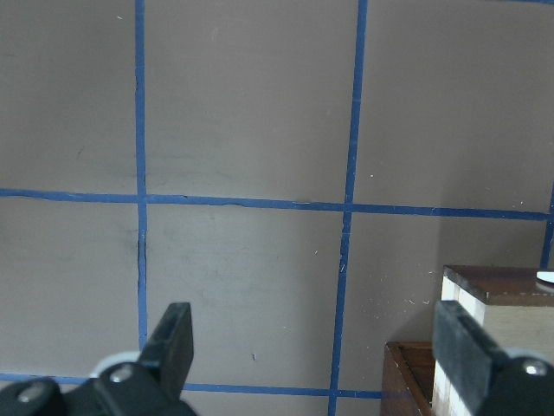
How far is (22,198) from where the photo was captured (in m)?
0.470

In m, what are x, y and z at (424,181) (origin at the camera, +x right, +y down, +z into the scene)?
(0.162, -0.029, 0.467)

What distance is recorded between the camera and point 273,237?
478 millimetres

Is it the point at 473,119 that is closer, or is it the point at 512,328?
the point at 512,328

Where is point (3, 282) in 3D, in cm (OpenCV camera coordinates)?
(-33.8, 9.1, 48.7)

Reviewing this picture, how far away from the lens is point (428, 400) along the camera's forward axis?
0.392m

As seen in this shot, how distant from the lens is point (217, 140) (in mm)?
459

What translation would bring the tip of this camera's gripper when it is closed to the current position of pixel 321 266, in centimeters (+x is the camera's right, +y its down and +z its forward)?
(3.4, 3.2, 32.5)

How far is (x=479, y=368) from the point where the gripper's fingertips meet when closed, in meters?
0.065

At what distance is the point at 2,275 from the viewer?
1.592 ft

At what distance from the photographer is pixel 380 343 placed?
1.641 ft

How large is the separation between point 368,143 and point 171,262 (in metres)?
0.269

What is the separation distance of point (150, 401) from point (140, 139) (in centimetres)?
41.4

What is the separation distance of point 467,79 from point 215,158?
29.6 centimetres

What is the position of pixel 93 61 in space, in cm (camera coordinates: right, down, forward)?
(-20.9, -16.0, 44.5)

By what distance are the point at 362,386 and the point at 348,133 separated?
31.3cm

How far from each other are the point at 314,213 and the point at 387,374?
21.4 cm

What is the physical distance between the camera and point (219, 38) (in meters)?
0.441

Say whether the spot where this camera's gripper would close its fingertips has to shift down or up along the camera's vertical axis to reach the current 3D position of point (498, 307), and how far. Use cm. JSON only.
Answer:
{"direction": "down", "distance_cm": 5.0}

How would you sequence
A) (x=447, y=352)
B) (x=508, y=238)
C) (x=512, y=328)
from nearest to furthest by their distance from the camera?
(x=447, y=352) < (x=512, y=328) < (x=508, y=238)

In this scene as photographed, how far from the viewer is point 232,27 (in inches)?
17.29

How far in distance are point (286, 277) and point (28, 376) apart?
0.349m

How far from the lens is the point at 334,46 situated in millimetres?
443

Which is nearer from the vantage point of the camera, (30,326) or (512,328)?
(512,328)

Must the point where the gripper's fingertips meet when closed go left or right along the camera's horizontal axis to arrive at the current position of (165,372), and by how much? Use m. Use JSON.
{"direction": "left", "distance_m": 0.044}

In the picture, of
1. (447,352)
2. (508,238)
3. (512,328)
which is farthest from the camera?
(508,238)
